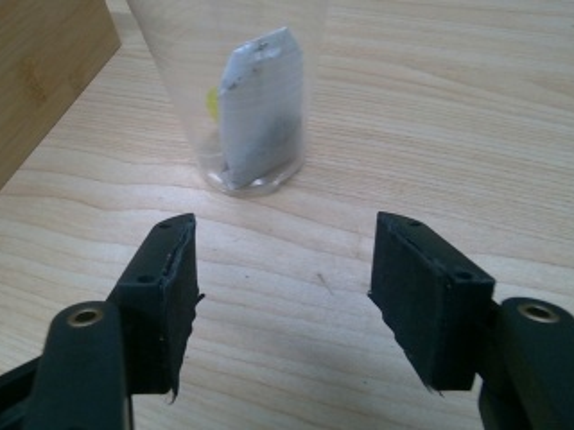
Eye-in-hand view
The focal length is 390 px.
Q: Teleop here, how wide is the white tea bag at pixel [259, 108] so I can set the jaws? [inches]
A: 1.2
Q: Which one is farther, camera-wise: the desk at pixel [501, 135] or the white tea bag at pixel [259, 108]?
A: desk
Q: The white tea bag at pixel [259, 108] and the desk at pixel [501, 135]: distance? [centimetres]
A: 11.8
